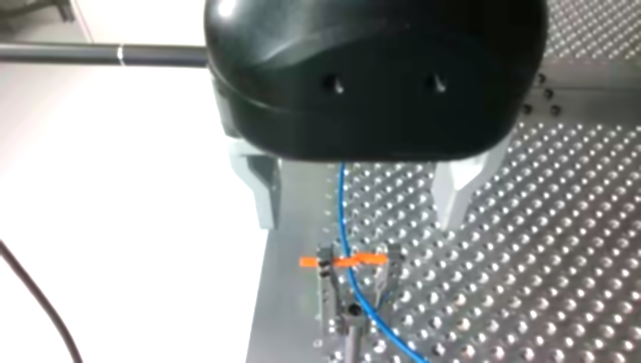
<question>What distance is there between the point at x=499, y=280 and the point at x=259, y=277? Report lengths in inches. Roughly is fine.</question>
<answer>7 inches</answer>
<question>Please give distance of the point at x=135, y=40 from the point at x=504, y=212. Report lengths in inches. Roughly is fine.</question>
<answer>70 inches</answer>
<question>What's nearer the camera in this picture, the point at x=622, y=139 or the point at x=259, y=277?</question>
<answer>the point at x=259, y=277</answer>
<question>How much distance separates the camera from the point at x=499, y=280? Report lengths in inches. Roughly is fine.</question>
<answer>14 inches</answer>
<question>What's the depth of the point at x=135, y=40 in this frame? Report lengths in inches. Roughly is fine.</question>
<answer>71 inches</answer>
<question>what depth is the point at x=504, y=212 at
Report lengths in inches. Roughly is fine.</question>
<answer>16 inches</answer>
